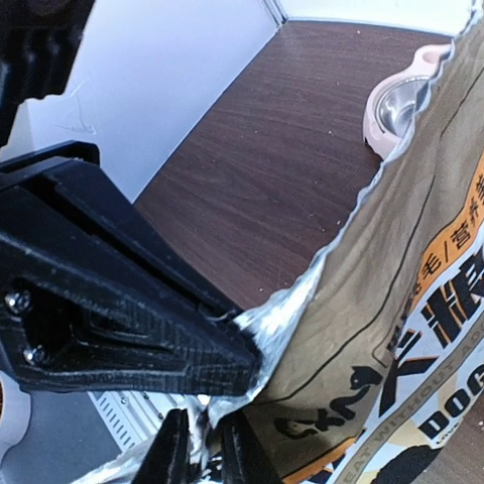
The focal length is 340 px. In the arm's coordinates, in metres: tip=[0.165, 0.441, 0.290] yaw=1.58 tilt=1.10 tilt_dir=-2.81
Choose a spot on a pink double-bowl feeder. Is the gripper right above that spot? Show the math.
Pink double-bowl feeder: at (399, 109)
Where the gripper would land: (353, 423)
Gap right in the picture: about 0.159 m
Gap up in the picture: about 0.339 m
Picture right, in the arm's axes = (cos(yaw), sin(yaw)) = (cos(1.58), sin(1.58)) = (-0.009, 1.000)
Picture up, in the arm's axes = (-sin(yaw), cos(yaw)) = (-1.000, -0.009)
Move = gap right * picture right + gap up * picture up = 0.159 * (-0.009, 1.000) + 0.339 * (-1.000, -0.009) = (-0.340, 0.156) m
Goal = tip + move = (0.165, 0.441) + (-0.340, 0.156) = (-0.175, 0.597) m
Distance to move = sqrt((-0.340)^2 + 0.156^2) = 0.374 m
Lined up (within 0.02 m)? 0.374 >= 0.02, so no
